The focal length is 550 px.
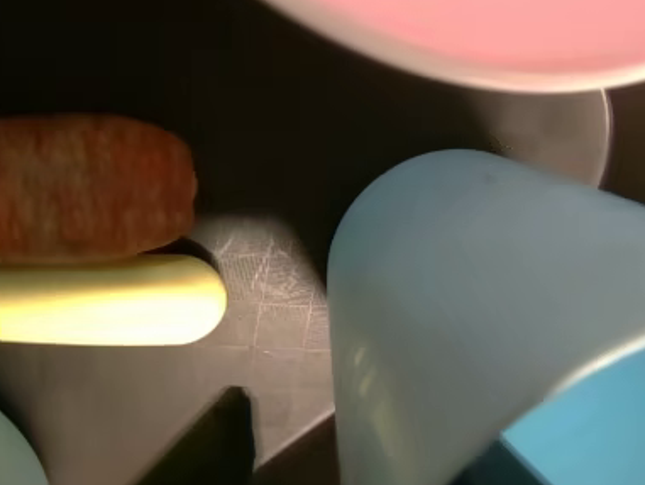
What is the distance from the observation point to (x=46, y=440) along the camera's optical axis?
0.136 m

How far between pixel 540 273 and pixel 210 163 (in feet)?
0.248

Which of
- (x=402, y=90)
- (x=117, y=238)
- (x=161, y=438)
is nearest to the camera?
(x=117, y=238)

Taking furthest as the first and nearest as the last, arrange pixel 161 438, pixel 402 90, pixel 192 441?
1. pixel 161 438
2. pixel 402 90
3. pixel 192 441

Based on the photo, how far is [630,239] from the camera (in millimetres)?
69

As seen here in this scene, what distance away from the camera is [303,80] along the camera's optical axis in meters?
0.116

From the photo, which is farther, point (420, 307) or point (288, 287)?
point (288, 287)

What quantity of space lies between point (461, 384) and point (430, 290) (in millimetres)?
19

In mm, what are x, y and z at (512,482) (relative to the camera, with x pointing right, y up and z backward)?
(21, -27, -62)

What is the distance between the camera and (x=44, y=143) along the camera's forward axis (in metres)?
0.090

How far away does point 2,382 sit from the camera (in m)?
0.128

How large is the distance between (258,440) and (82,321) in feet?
0.196

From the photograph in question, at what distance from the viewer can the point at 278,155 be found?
12.1cm

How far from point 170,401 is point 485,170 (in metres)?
0.094

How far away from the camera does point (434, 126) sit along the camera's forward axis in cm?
12.7

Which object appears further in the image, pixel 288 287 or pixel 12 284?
pixel 288 287

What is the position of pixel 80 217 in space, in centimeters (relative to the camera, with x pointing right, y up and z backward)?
(-4.0, 0.4, -9.2)

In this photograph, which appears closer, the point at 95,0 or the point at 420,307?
the point at 420,307

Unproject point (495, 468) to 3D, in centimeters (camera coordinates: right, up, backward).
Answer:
(2.0, -2.6, -6.4)

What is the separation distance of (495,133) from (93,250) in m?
0.092

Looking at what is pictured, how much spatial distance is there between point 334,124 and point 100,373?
8.1 centimetres

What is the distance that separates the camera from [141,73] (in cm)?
10.9

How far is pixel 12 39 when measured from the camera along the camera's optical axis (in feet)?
0.334
